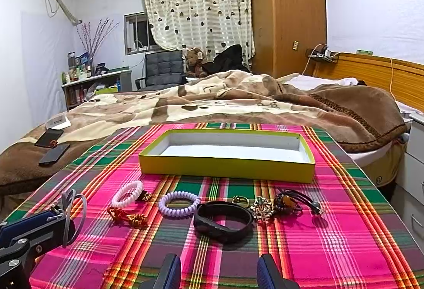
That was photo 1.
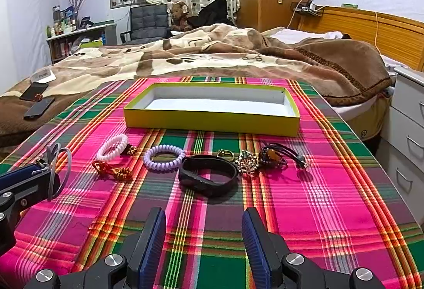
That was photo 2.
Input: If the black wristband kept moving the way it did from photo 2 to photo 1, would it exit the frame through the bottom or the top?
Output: the bottom
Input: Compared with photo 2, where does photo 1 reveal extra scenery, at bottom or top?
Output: top
